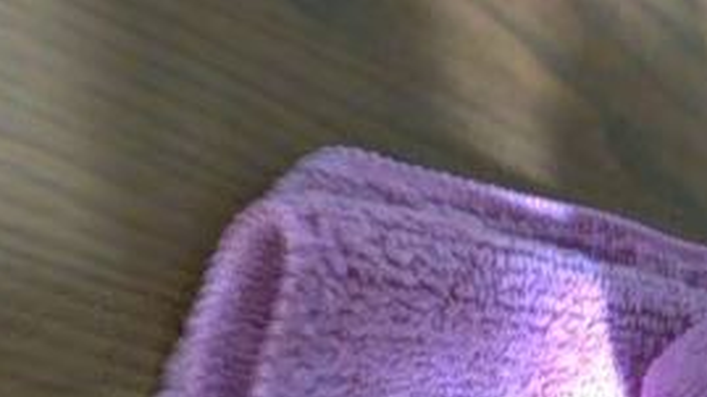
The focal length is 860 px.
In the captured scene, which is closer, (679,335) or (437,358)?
(437,358)

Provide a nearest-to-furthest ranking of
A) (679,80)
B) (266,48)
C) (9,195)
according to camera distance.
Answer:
(9,195), (266,48), (679,80)

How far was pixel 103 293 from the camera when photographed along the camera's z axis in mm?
135

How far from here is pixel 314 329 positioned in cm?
13.8

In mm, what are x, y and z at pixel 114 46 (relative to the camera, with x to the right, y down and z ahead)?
(-38, -24, 139)

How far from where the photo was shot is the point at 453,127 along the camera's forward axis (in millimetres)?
170

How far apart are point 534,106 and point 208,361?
0.089 m

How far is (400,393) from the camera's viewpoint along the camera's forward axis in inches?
5.62

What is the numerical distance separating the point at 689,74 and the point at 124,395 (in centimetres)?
14.8

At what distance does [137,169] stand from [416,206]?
5.0cm

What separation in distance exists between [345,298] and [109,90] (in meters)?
0.051

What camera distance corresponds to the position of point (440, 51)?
17.0 cm

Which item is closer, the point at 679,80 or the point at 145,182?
the point at 145,182

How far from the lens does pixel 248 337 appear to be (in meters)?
0.136

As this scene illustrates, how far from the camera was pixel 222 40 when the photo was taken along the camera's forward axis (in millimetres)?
148

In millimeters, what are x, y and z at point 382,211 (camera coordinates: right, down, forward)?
(5, 3, 149)

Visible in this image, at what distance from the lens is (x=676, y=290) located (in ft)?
0.586

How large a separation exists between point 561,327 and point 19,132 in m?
0.100

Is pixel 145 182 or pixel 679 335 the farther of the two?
pixel 679 335

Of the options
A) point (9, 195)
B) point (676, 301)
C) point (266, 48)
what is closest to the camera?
point (9, 195)

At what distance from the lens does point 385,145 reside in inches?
6.39

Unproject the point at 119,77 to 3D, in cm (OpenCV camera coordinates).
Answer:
(-3.8, -1.9, 13.9)

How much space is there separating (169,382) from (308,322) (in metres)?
0.024
